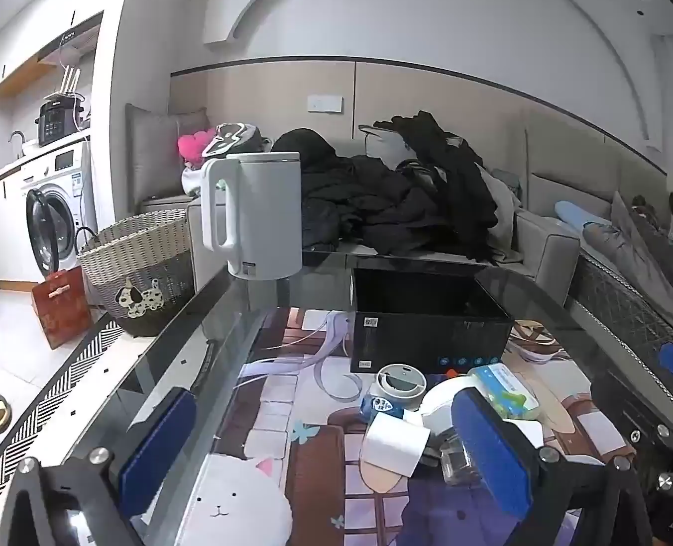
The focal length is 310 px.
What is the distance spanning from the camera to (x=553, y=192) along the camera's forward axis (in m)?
1.286

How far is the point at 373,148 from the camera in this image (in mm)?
1181

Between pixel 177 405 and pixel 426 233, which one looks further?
pixel 426 233

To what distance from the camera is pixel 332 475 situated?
18.8 cm

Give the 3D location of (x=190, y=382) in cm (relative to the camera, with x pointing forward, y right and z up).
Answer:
(26.9, -14.7, -10.8)

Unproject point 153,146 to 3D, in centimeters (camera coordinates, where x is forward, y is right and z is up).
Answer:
(109.3, -79.7, 58.2)

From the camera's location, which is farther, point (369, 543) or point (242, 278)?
point (242, 278)

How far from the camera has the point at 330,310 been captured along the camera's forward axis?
1.401 feet

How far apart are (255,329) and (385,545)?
287 mm

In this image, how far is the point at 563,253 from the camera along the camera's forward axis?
84.2 cm

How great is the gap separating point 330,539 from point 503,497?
14.3 centimetres

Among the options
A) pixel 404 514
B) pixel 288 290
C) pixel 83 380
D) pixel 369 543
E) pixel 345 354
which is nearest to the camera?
pixel 369 543

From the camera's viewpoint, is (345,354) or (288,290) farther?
(288,290)

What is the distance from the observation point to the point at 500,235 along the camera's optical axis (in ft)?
3.184

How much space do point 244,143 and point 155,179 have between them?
1.420 feet

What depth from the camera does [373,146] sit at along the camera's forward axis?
3.874 ft

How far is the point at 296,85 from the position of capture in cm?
133.0

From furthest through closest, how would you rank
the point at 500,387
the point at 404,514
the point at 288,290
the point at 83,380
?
the point at 83,380 > the point at 288,290 > the point at 500,387 > the point at 404,514

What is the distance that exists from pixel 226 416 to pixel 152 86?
5.360 ft

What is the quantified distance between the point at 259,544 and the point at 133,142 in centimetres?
145.7

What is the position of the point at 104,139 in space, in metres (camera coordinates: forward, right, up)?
(0.922, -0.962, 0.594)

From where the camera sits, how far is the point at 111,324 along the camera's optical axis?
3.397 ft

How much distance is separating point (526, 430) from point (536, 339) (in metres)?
0.235
